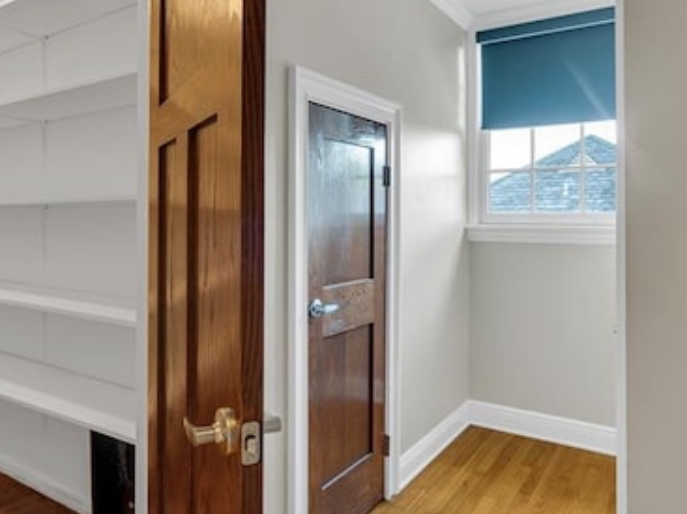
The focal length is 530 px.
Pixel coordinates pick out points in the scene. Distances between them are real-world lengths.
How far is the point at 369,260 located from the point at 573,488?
1.53 meters

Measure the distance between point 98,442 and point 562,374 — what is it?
2500 mm

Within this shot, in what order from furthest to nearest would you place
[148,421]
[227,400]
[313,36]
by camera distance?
[313,36], [148,421], [227,400]

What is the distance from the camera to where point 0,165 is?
2.64 meters

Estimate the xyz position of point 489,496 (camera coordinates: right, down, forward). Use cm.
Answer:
(68, 114, 263)

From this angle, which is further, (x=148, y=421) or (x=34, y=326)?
(x=34, y=326)

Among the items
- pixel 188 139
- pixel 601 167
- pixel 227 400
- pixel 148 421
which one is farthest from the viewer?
pixel 601 167

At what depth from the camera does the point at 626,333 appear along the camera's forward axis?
43.3 inches

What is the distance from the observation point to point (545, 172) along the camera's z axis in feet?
10.8

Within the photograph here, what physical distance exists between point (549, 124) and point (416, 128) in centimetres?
94

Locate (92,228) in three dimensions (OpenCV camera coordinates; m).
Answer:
(-1.12, -0.13, 2.27)

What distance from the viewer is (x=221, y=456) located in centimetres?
86

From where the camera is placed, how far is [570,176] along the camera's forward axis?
3.22m

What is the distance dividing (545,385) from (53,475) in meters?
2.69

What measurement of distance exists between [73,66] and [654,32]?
7.19ft

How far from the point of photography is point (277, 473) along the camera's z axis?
6.09 feet

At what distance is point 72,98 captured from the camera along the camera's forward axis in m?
1.96

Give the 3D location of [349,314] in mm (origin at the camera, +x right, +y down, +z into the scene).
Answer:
(17, 244, 2275)

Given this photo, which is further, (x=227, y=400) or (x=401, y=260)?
(x=401, y=260)

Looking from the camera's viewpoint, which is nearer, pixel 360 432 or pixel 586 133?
pixel 360 432

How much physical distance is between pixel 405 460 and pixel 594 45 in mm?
2474

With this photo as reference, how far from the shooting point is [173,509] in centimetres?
118

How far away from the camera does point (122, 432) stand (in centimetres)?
168
